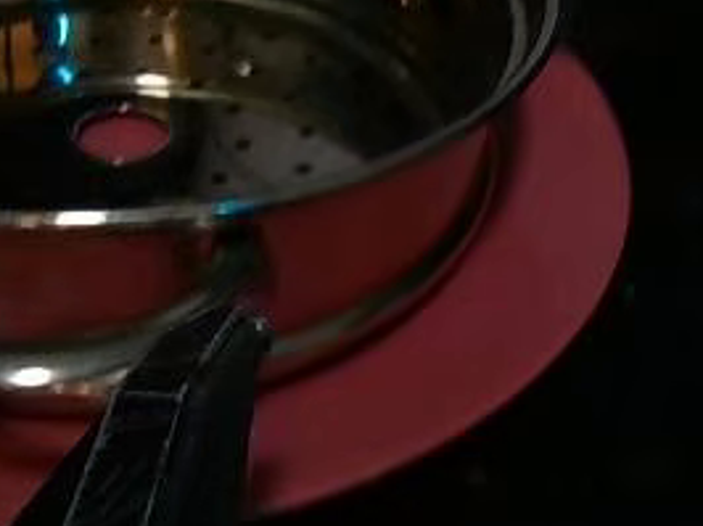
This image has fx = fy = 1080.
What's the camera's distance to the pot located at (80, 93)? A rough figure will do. 24 centimeters
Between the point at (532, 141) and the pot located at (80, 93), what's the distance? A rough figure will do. 10 centimeters
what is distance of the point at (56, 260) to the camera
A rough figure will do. 16 centimeters
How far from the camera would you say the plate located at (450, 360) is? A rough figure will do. 18 centimeters
